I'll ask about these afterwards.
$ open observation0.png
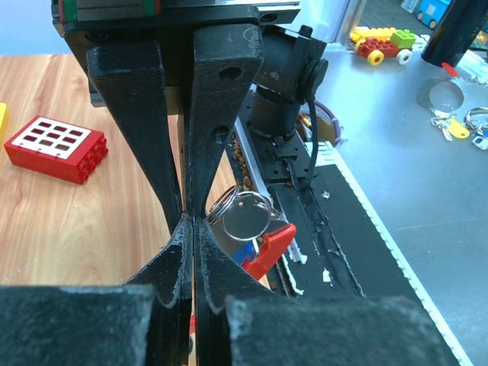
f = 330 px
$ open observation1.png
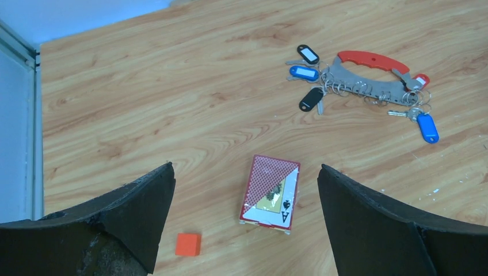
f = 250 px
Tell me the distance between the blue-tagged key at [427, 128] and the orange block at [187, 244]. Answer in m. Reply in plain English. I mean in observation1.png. Straight-line distance, the blue-tagged key at [427, 128] to the orange block at [187, 244]: 0.373 m.
